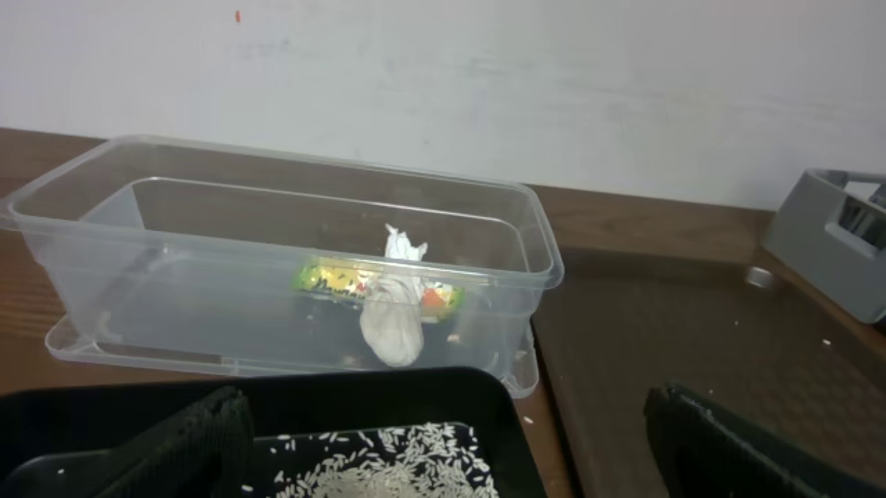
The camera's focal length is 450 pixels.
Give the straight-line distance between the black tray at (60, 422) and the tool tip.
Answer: about 9.5 in
